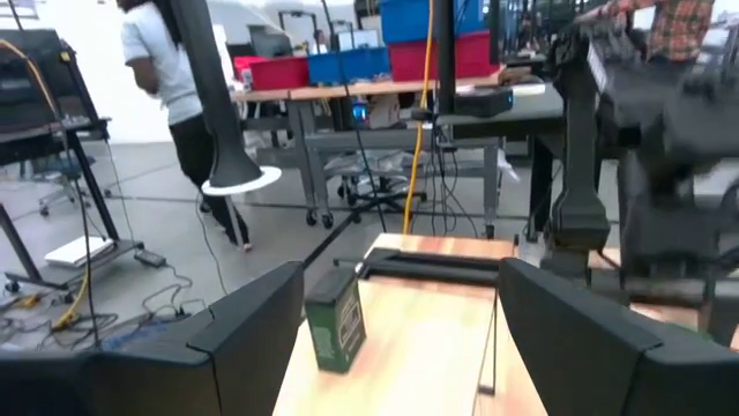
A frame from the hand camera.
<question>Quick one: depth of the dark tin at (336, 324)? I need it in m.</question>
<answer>0.32 m</answer>
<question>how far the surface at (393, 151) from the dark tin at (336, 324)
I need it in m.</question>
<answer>2.25 m</answer>
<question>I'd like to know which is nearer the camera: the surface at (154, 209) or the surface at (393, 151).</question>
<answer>The surface at (393, 151)</answer>
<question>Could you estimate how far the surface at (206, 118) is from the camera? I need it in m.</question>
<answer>1.74 m</answer>
